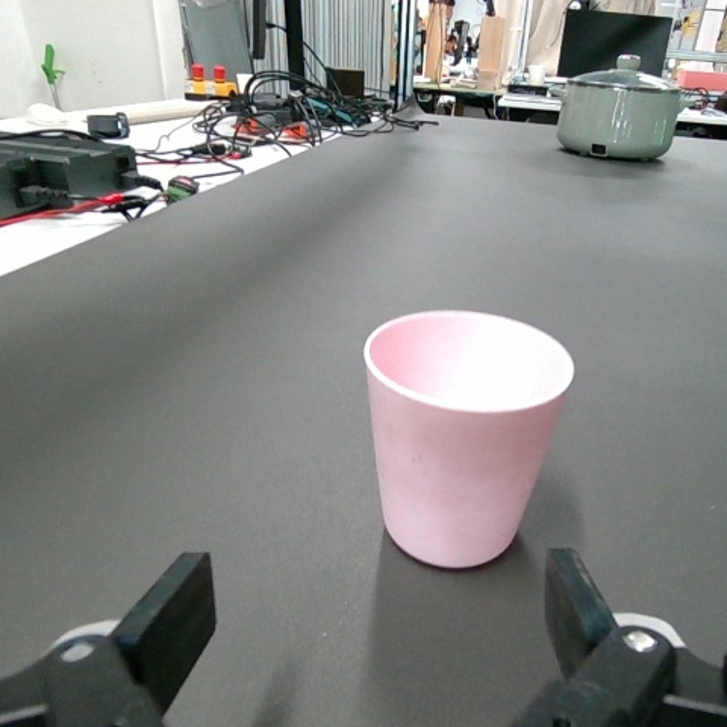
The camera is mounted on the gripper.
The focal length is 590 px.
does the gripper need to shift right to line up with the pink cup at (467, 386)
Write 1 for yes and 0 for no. 1
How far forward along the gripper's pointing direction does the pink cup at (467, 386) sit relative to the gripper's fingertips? About 8.7 centimeters.
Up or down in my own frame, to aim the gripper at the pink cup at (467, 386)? Up.
